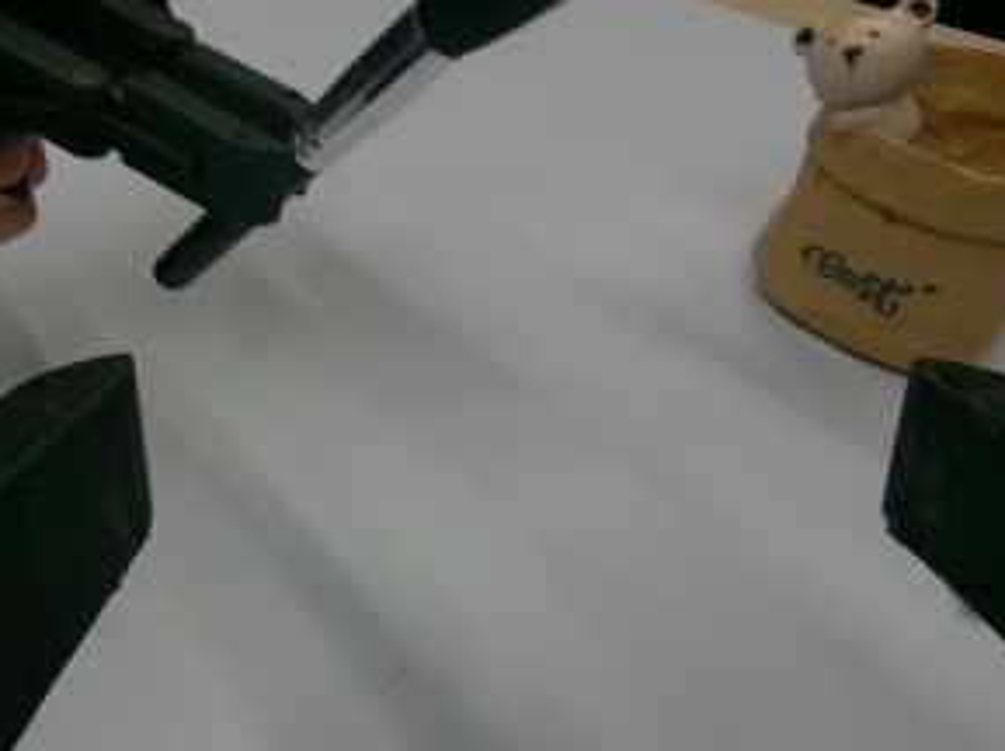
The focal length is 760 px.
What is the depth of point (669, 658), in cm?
18.7
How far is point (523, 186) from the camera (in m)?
0.331
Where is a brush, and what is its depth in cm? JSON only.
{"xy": [436, 22], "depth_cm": 13.6}
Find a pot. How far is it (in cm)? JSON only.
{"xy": [930, 206], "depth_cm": 20.1}
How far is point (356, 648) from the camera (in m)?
0.195
